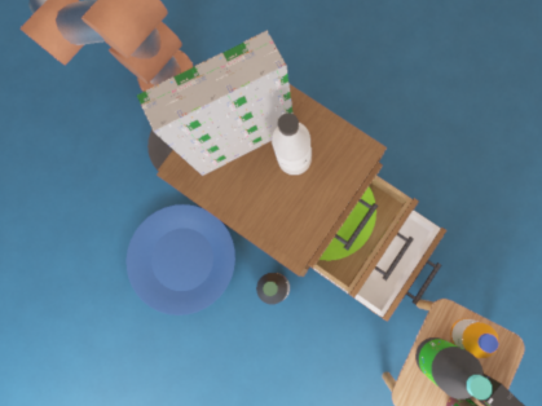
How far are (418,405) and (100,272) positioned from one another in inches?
31.32

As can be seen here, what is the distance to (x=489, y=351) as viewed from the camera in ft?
2.996

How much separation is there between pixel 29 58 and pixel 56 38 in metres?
0.413

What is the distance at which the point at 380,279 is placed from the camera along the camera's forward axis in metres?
1.202

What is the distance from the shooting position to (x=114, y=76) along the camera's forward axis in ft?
4.703

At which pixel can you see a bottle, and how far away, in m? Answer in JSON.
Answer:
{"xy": [291, 145], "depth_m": 0.817}

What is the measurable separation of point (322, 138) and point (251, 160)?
0.136 meters

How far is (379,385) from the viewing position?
1.275 metres

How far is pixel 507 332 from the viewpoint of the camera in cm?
105.3

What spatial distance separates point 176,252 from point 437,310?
631mm

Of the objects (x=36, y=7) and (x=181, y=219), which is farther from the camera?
(x=181, y=219)

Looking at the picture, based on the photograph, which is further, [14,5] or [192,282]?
[14,5]

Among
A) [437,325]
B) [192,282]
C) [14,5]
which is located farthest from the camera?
[14,5]

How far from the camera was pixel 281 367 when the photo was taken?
4.264 feet

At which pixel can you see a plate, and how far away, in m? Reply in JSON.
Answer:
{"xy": [180, 260], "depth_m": 1.350}

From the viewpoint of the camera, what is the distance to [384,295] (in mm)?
1197

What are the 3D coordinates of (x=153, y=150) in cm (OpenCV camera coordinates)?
(-29.4, -13.2, 138.0)

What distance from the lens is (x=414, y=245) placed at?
1206 mm

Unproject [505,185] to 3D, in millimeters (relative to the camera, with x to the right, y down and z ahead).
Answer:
(573, -42, 1312)
